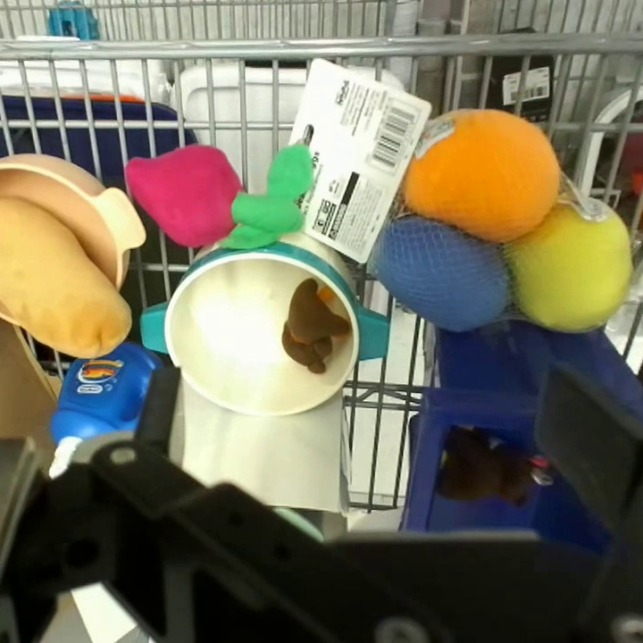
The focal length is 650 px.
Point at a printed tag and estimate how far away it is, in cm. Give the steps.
Location: (363, 161)
Edge pixels: (310, 236), (375, 80)
Apparent size = √((375 − 310)² + (236 − 80)²) = 169 px
Physical size ≈ 10.2 cm
Depth = focal length × physical size / apparent size = 650 × 10.2 / 169 = 39.2 cm
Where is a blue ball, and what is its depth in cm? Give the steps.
Location: (442, 273)
Edge pixels: (374, 248), (509, 303)
Apparent size = √((509 − 374)² + (303 − 248)²) = 146 px
Physical size ≈ 8.5 cm
Depth = focal length × physical size / apparent size = 650 × 8.5 / 146 = 37.8 cm
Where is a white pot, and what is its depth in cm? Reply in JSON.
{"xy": [225, 329], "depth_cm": 46.9}
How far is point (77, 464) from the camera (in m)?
0.114
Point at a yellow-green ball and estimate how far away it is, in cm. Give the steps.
Location: (573, 268)
Edge pixels: (525, 314), (619, 216)
Apparent size = √((619 − 525)² + (314 − 216)²) = 136 px
Physical size ≈ 7.4 cm
Depth = focal length × physical size / apparent size = 650 × 7.4 / 136 = 35.4 cm
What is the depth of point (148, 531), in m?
0.098
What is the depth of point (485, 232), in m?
0.360
